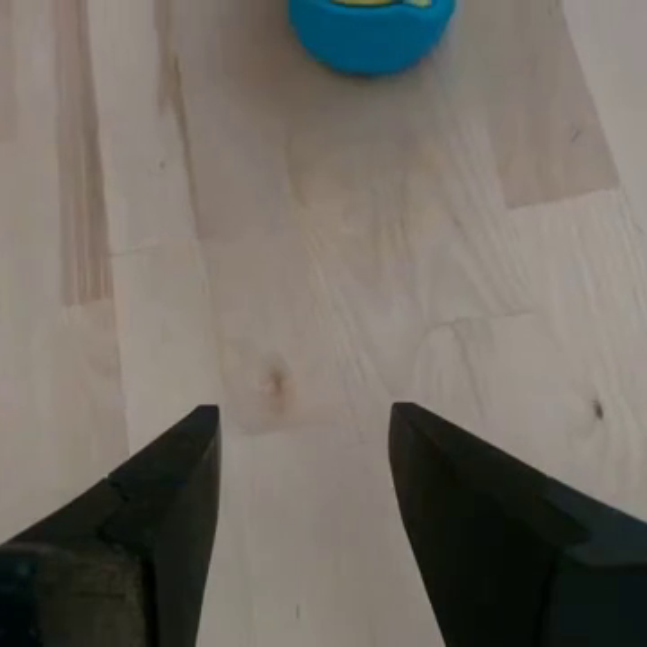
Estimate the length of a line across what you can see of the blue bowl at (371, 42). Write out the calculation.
Actual span ≈ 6.4 cm
Edges: (299, 37), (439, 37)
Span in pixels = 439 - 299 = 140 px
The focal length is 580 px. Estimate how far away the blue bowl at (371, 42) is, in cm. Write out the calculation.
Distance from the camera = focal length × actual span / span in pixels = 580 × 6.4 / 140 = 26.5 cm
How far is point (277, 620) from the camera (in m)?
0.239
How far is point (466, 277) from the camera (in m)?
0.253
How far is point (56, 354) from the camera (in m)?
0.283
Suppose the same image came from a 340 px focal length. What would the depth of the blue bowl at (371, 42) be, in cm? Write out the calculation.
Distance from the camera = focal length × actual span / span in pixels = 340 × 6.4 / 140 = 15.5 cm
